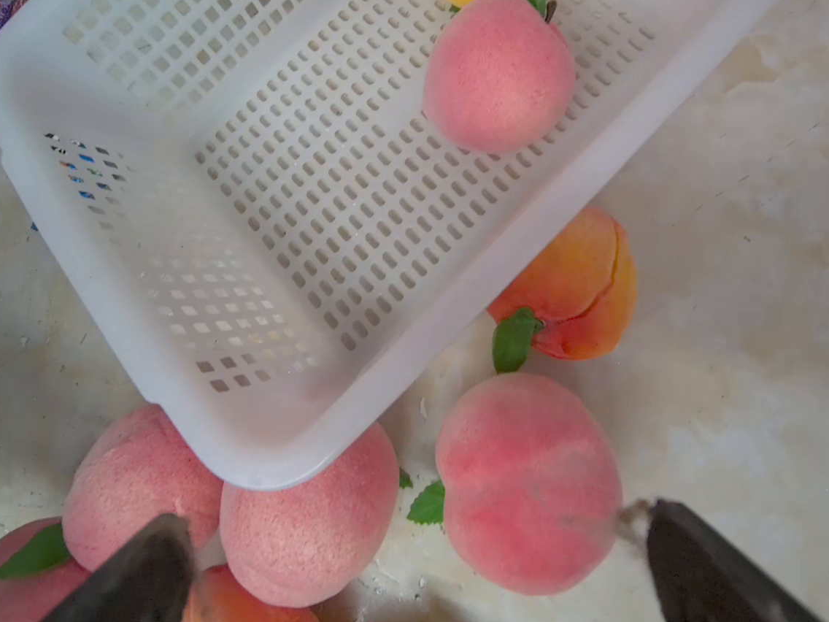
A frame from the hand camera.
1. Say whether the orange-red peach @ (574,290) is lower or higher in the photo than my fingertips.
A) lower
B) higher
B)
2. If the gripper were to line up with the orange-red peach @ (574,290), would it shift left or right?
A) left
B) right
B)
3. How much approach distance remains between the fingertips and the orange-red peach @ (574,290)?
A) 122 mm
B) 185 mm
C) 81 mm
A)
